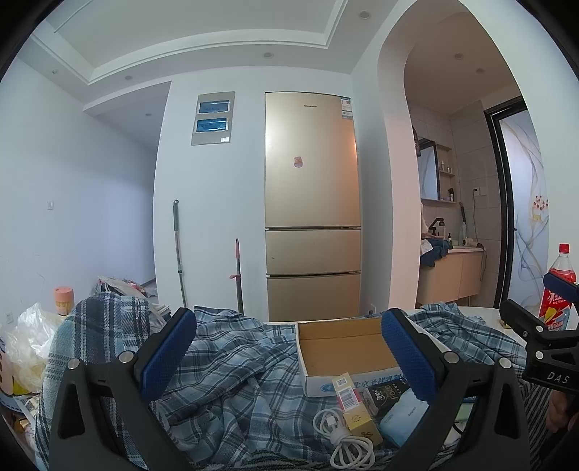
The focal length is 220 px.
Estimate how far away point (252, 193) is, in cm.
162.8
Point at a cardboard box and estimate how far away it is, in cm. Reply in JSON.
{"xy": [360, 424], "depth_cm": 14.7}
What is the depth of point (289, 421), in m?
0.20
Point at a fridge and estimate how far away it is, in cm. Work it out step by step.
Location: (312, 192)
Edge pixels: (265, 207), (359, 205)
Size in the image = sqrt((359 - 265)^2 + (207 - 205)^2) = 94 px
True size ≈ 51.8 cm
Distance = focal length * true size / size in the image = 220 * 51.8 / 94 = 121.2 cm
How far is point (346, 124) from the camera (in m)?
1.15
